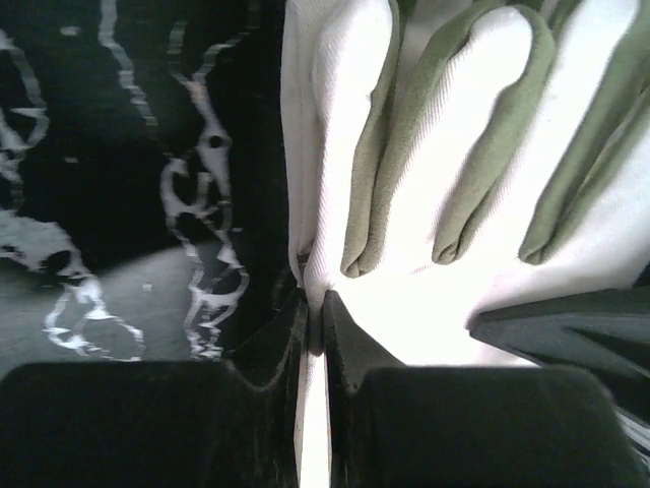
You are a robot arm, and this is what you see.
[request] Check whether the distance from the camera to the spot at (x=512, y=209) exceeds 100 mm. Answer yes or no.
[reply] Yes
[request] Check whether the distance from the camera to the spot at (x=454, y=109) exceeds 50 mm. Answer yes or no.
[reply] Yes
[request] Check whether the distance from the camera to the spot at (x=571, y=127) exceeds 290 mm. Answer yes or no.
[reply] No
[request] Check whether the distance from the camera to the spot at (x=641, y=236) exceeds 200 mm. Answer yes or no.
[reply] No
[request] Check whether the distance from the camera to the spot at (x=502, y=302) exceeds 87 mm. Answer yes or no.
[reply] Yes
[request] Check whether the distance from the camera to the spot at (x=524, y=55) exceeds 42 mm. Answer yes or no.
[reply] Yes
